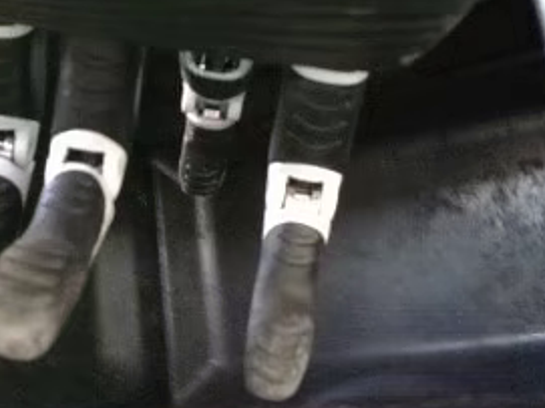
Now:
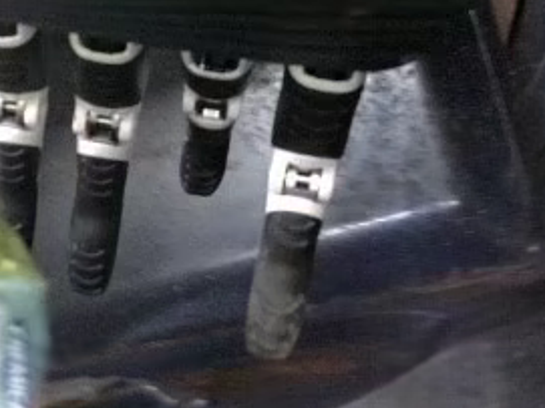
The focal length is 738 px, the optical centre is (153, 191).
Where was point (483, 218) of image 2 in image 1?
out of view
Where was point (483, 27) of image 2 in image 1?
out of view
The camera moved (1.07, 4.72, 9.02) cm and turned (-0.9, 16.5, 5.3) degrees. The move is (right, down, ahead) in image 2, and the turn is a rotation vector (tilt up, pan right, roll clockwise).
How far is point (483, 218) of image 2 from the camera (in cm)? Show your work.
In image 1: out of view, so can't triangulate
Depth by eye ≈ 28.5 cm
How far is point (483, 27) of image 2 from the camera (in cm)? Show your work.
In image 1: out of view, so can't triangulate
Depth by eye ≈ 25.9 cm
